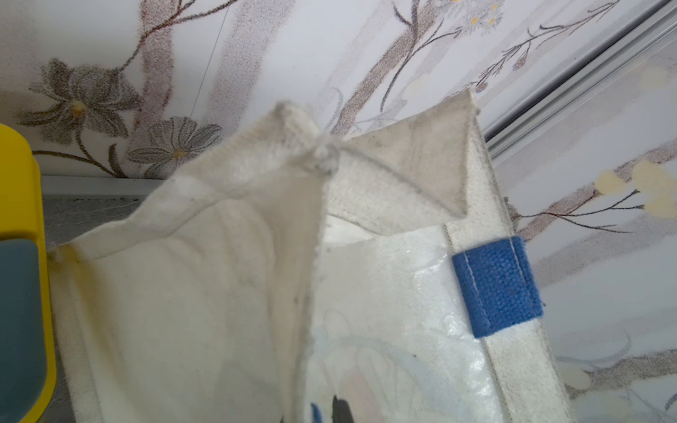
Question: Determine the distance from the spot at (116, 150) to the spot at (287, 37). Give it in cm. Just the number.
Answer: 22.7

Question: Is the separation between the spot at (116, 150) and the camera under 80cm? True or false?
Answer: True

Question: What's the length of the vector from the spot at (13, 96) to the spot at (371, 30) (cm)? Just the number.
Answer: 35.2

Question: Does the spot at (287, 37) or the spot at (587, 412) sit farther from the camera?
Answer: spot at (587, 412)

